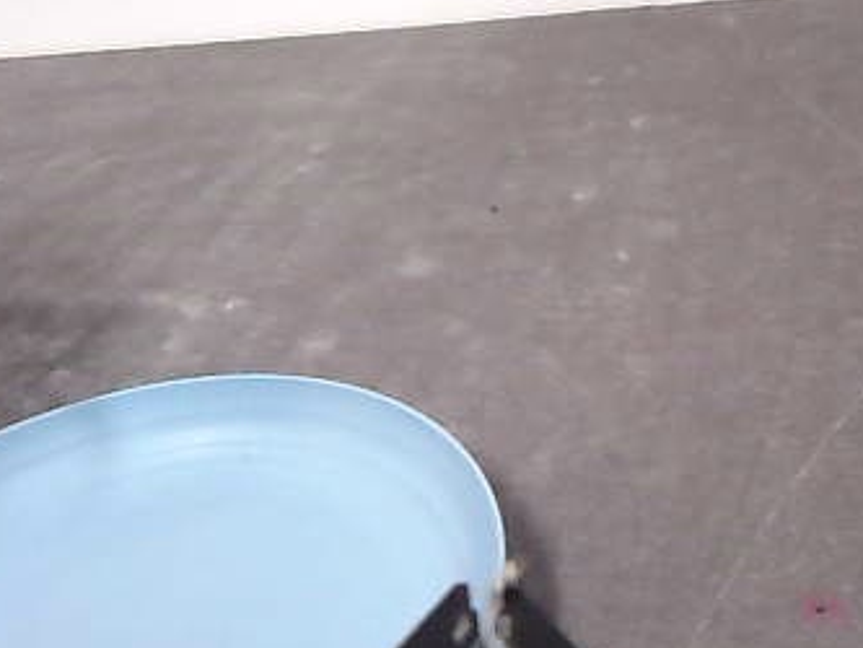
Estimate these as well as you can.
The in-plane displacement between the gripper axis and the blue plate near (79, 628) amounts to 4.3 inches to the left and 4.0 inches down.
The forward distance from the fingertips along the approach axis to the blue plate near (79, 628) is 6.1 inches.
